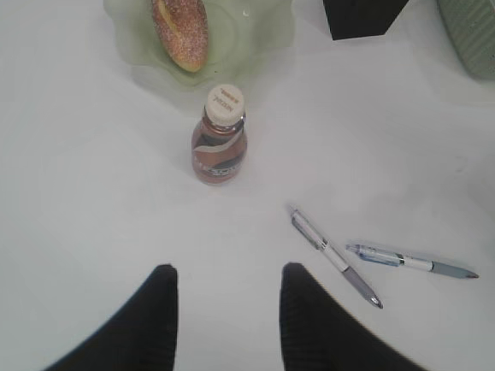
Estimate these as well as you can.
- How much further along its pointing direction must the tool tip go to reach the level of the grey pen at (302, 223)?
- 0.325 m in the pointing direction.
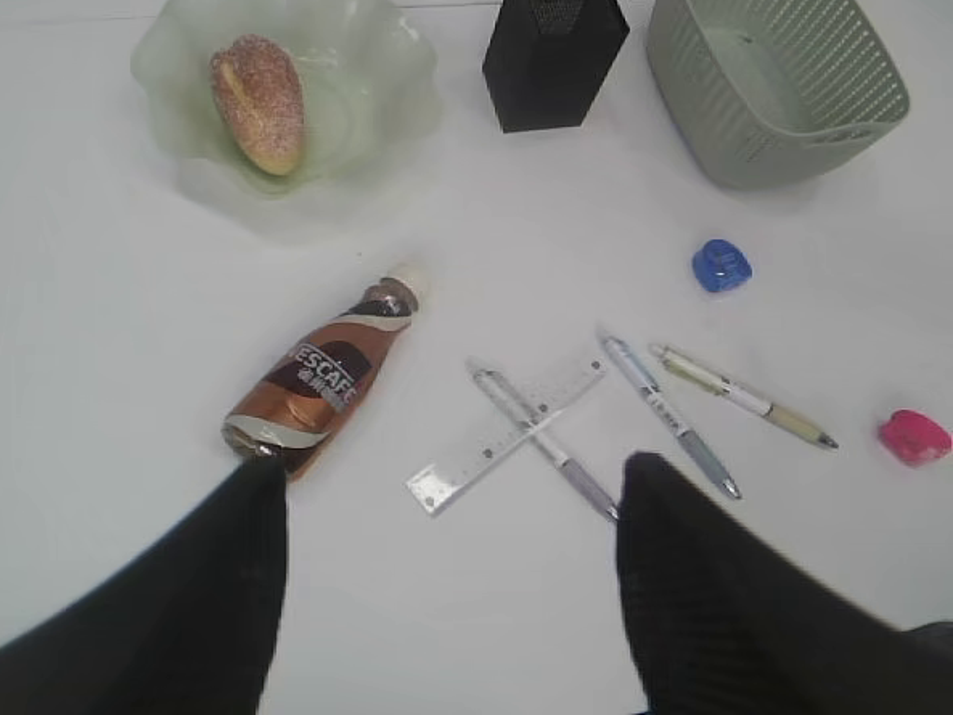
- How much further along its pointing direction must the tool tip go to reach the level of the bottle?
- 0.310 m in the pointing direction.
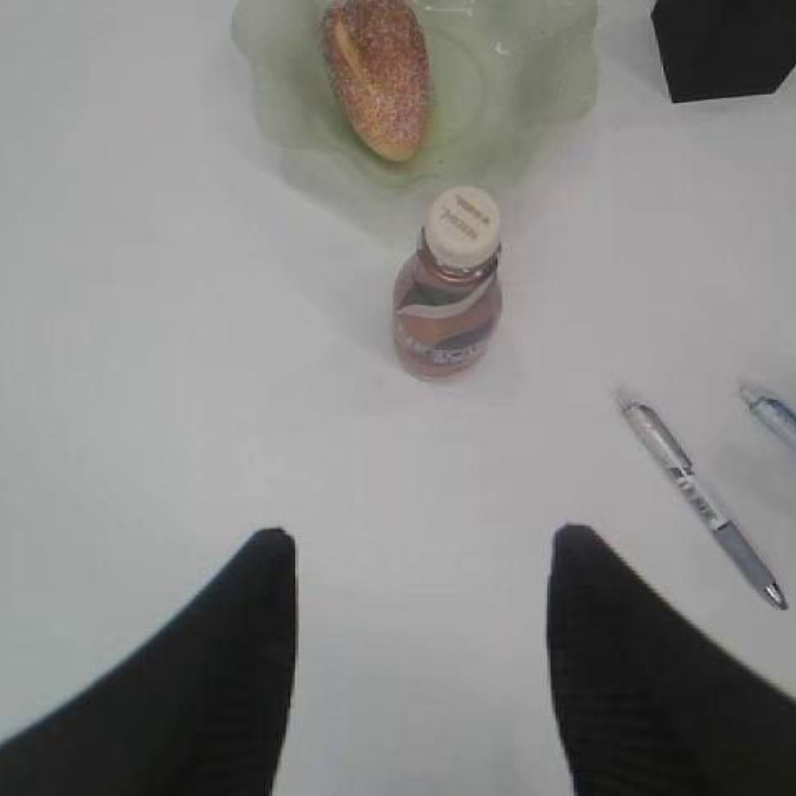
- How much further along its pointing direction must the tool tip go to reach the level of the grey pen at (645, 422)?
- 0.339 m in the pointing direction.
